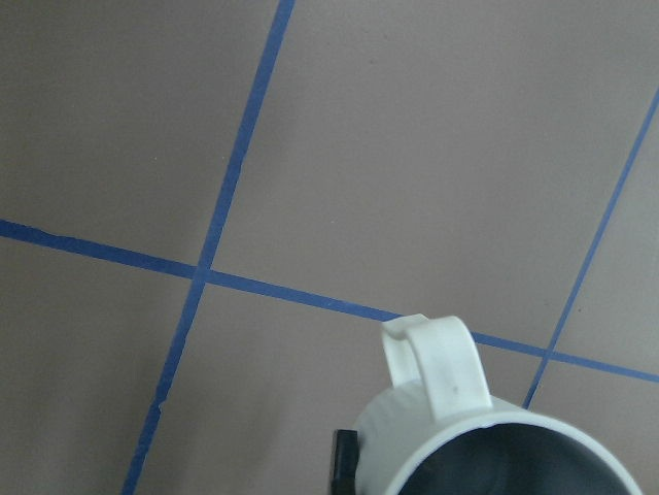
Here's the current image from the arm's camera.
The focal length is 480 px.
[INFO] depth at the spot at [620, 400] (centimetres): 61.2
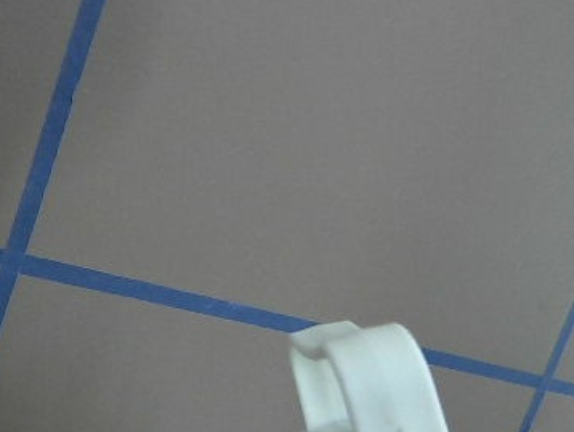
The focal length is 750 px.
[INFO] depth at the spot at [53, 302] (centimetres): 35.0
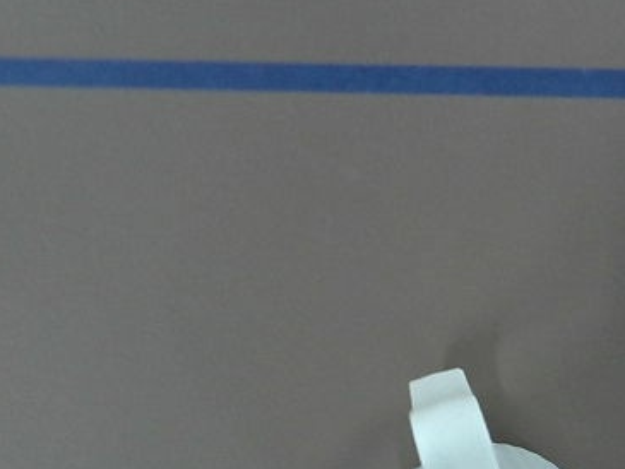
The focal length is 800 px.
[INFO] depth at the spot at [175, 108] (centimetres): 29.0
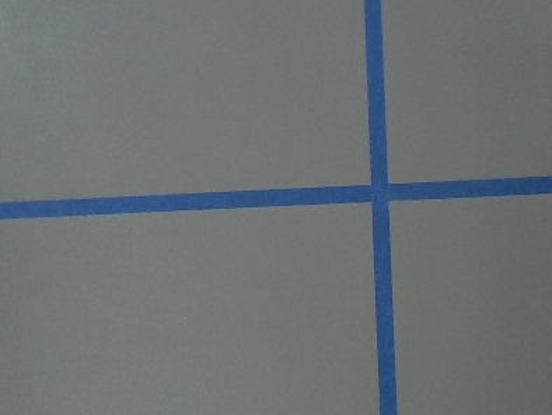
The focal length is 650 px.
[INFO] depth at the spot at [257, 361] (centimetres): 37.1
